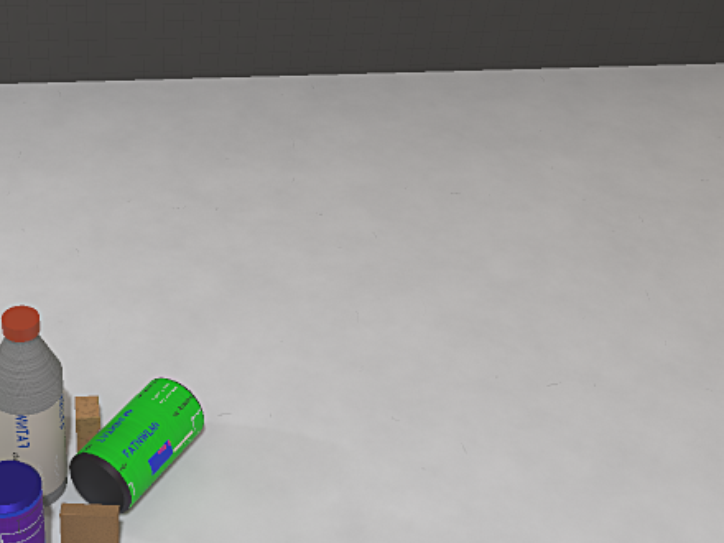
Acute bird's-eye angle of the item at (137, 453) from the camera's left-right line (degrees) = 62°
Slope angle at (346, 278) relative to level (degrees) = 0°
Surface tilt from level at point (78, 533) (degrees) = 90°
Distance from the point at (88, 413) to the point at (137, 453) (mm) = 72mm
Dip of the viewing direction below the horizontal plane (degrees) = 38°
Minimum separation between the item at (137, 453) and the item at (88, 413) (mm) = 5mm
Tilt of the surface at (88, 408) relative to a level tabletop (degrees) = 1°
